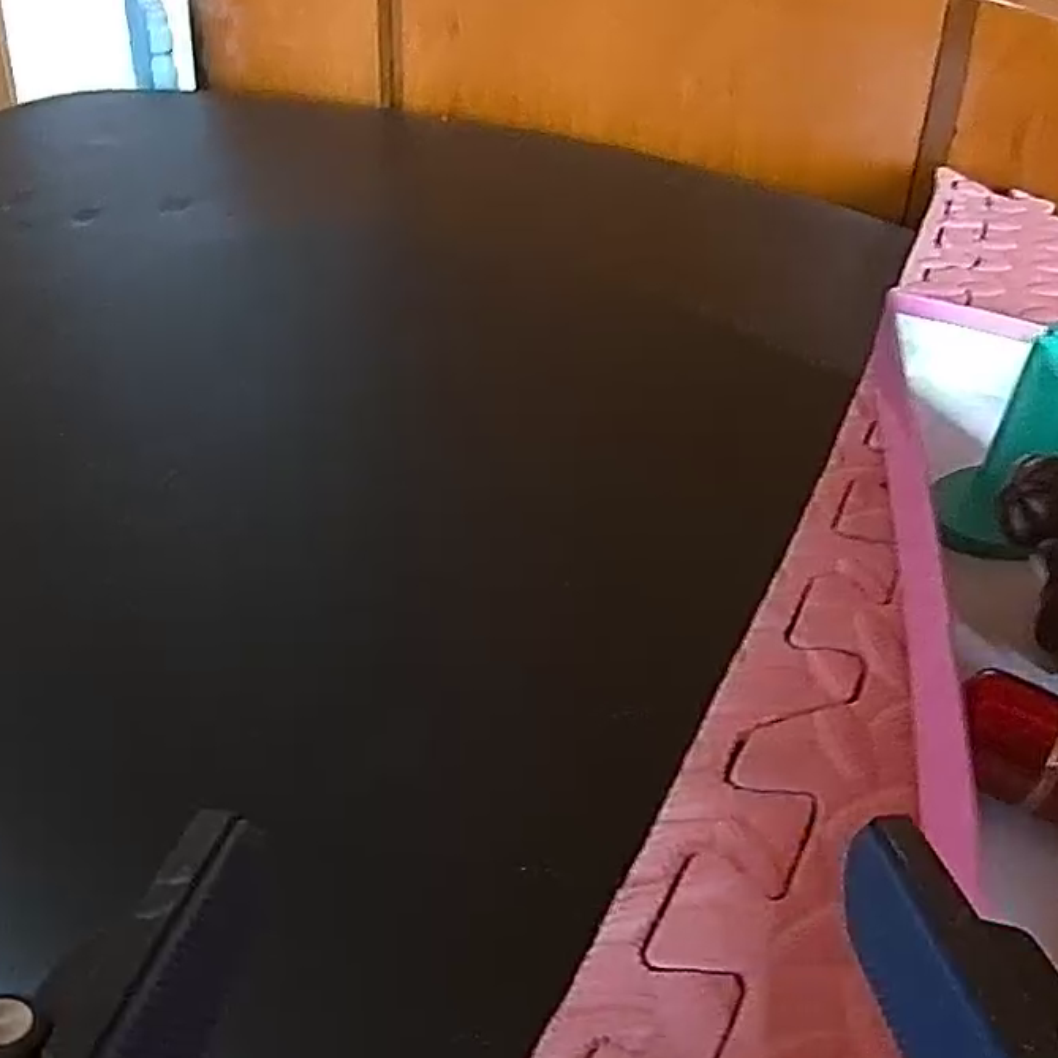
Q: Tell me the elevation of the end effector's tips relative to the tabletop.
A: 7.0 centimeters.
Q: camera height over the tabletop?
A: 18.2 centimeters.
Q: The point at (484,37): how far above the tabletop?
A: 6.0 centimeters.
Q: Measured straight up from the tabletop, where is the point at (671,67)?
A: 5.2 centimeters.
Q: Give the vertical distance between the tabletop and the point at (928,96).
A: 6.3 centimeters.
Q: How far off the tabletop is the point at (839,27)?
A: 9.4 centimeters.
